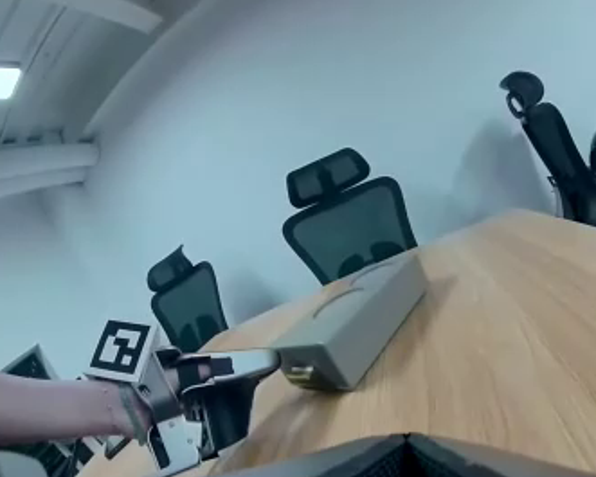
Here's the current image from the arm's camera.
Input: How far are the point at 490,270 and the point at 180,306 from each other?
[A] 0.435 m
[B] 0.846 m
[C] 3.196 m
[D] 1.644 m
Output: [D]
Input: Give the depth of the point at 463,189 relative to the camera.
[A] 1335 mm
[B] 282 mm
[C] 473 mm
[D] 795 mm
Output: [A]
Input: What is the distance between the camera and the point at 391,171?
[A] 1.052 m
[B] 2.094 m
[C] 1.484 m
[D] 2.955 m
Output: [C]
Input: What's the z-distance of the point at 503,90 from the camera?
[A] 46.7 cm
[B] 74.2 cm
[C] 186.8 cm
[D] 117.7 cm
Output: [D]
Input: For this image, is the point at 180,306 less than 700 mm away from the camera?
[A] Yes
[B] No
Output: [B]
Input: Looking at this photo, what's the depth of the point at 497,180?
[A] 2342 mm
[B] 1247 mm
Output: [B]
